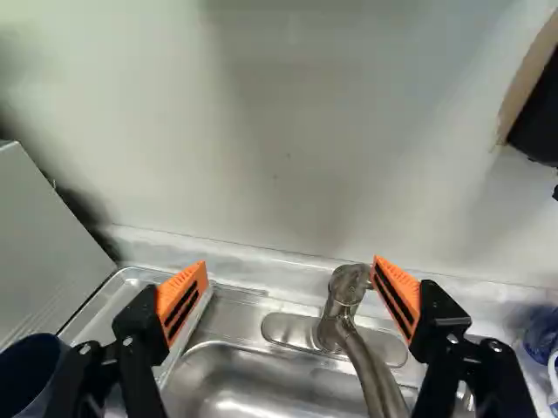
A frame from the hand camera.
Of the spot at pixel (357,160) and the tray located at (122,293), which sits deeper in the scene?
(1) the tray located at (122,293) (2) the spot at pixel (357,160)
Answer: (1) the tray located at (122,293)
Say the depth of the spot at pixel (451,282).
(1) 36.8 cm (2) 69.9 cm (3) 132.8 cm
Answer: (1) 36.8 cm
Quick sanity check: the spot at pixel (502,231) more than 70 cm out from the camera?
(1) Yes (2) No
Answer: (2) No
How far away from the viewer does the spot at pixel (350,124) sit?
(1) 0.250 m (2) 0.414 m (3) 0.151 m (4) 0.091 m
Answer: (1) 0.250 m
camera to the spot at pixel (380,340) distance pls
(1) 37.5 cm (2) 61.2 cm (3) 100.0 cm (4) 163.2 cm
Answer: (1) 37.5 cm
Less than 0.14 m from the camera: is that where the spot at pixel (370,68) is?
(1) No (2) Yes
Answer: (1) No
